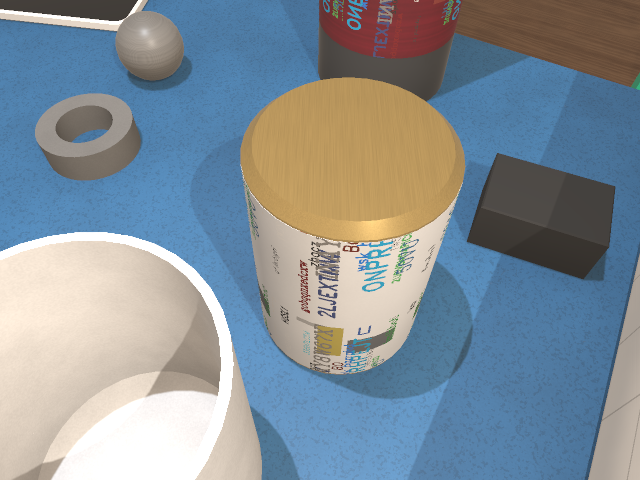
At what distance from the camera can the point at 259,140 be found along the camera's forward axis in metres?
0.171

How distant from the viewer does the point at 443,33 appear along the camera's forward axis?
0.313 metres

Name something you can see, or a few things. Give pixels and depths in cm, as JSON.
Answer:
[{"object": "ball", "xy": [149, 45], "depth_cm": 32.7}, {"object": "can", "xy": [347, 216], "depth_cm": 15.3}]

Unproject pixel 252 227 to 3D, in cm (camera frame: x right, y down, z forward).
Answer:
(-2.4, -0.4, 18.5)

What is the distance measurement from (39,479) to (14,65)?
28.6cm

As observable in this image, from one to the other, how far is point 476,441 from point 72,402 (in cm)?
17.0

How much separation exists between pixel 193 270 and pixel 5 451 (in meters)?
0.106

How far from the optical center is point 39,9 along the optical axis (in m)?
0.393

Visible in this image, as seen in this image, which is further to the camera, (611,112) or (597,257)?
(611,112)

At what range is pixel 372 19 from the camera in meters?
0.296

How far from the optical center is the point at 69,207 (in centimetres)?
29.4

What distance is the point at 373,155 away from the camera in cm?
16.8

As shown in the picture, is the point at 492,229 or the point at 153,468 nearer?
the point at 153,468

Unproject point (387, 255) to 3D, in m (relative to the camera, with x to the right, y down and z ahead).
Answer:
(0.021, 0.005, 0.162)

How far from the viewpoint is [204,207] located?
0.296 meters

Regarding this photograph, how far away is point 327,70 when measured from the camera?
346mm

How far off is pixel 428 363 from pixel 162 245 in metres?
0.149

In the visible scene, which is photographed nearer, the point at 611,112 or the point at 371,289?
the point at 371,289
